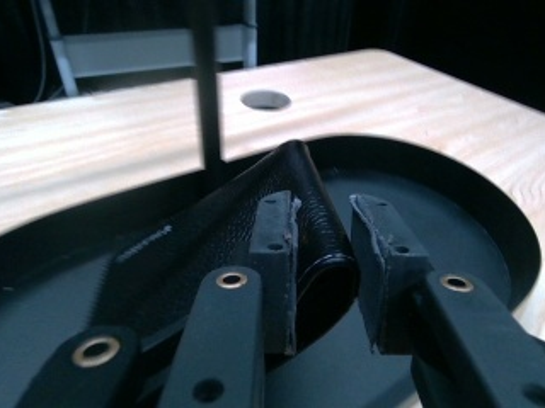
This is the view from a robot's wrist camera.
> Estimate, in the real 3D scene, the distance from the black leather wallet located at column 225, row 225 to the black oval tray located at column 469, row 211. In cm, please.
That's roughly 17.8 cm.
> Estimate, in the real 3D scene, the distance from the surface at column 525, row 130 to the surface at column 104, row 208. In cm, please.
That's roughly 37.6 cm.
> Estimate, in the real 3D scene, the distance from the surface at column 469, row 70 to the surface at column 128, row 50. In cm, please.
That's roughly 121.1 cm.
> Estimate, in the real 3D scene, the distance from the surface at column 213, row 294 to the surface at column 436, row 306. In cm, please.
That's roughly 3.9 cm.
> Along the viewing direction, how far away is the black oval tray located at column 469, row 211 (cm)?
Looks like 23.7 cm.
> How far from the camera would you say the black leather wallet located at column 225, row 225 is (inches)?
5.3 in from the camera.
